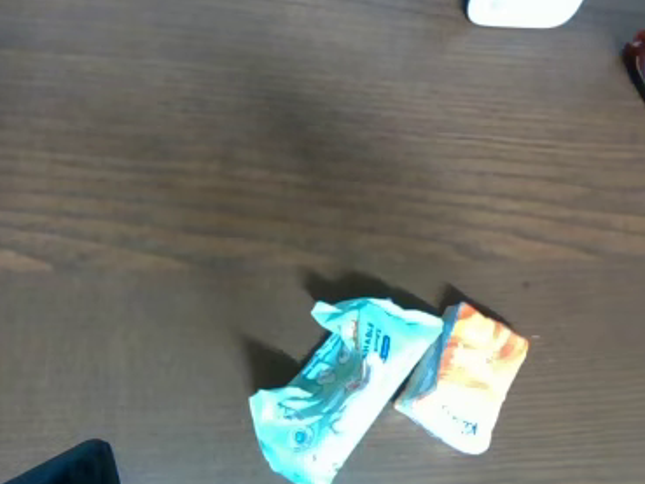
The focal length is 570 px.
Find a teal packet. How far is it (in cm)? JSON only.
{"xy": [313, 414], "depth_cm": 29.6}
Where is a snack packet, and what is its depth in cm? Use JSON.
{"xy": [460, 383], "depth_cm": 32.0}
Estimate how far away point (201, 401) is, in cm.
32.0
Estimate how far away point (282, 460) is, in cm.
28.7
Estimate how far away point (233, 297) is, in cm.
33.9
